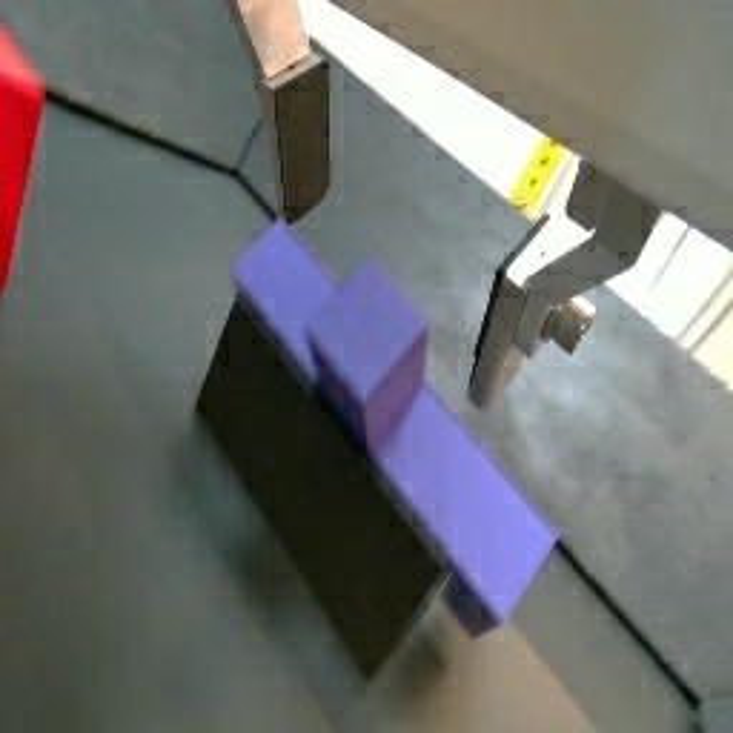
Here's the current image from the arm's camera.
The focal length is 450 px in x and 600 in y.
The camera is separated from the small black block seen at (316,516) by 0.176 m.
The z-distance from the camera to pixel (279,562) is 0.180 m.
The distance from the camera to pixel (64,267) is 0.226 m.
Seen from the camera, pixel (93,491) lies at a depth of 0.153 m.
